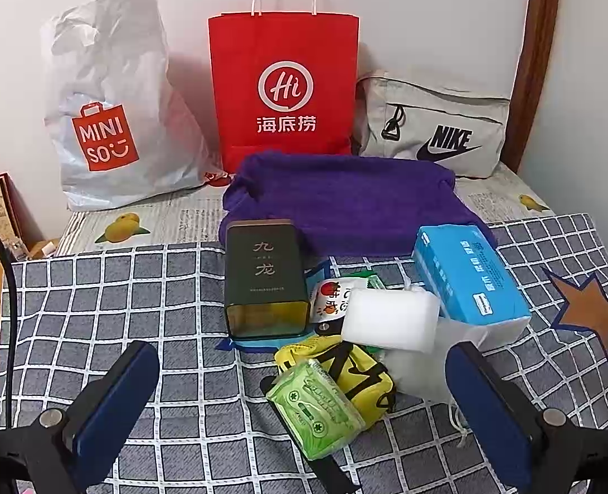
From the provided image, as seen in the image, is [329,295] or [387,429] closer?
[387,429]

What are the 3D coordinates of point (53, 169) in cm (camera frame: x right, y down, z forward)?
(-56.7, -17.6, 61.0)

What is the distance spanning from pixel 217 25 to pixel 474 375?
1.724ft

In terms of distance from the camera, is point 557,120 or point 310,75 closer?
point 310,75

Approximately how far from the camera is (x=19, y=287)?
1.128 feet

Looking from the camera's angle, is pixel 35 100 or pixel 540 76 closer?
pixel 35 100

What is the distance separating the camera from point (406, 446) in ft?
0.85

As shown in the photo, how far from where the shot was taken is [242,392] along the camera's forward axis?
29.0 centimetres

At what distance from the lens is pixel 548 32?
54.7cm

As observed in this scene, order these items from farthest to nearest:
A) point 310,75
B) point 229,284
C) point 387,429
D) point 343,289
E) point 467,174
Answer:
point 467,174, point 310,75, point 343,289, point 229,284, point 387,429

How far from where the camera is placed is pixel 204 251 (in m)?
0.42

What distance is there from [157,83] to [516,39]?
818 millimetres

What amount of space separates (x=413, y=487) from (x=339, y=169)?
49.0cm

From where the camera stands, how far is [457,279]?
34.3 centimetres

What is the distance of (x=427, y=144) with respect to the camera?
57.1cm

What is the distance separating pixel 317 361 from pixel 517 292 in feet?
0.78

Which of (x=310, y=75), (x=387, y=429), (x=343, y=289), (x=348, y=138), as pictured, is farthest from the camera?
(x=348, y=138)

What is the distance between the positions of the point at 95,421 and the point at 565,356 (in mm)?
443

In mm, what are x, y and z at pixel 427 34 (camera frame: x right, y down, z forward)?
(265, -455, 596)

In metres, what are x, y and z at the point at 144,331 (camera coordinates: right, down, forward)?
(-0.175, 0.093, 0.339)

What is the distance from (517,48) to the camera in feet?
2.07

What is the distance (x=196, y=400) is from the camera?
0.28m

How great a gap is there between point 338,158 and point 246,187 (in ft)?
0.59
